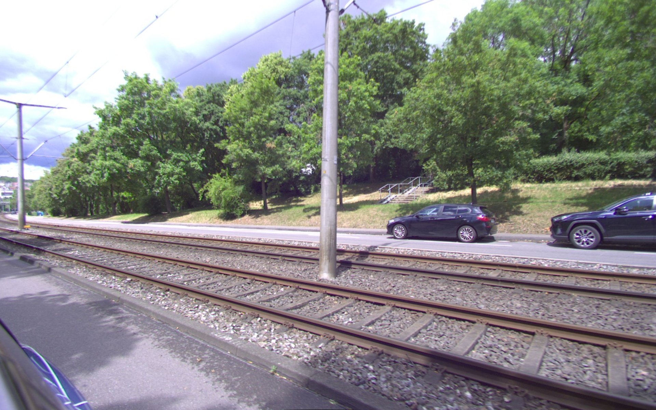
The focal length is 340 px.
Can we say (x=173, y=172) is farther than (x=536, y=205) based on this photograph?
Yes

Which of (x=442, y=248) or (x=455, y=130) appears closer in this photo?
(x=442, y=248)

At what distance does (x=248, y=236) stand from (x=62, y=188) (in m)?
47.8

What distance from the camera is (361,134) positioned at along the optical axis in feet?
73.9

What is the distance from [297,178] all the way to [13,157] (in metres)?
24.3

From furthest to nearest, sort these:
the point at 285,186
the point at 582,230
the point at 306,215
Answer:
the point at 285,186 > the point at 306,215 > the point at 582,230

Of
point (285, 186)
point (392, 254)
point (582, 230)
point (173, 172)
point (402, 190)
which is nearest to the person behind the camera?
point (392, 254)

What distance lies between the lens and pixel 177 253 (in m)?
11.5

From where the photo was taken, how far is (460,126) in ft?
50.7

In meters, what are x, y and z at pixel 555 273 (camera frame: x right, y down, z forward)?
(4.65, 1.35, 6.81)

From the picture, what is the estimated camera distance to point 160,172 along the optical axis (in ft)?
108

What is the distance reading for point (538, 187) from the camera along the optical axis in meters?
20.5

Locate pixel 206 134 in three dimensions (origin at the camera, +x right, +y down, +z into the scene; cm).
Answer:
(-1251, -723, 3661)

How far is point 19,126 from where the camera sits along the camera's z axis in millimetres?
27721

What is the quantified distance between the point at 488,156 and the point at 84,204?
61056 mm

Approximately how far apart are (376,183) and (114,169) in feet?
82.7

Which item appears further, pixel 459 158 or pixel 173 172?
pixel 173 172

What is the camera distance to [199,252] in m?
11.5

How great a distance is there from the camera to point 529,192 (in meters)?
20.5

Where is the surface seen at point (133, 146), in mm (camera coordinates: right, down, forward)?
(-18910, -5620, 34042)

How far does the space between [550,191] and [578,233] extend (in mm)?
10992

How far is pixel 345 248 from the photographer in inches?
424

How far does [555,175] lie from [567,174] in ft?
2.03
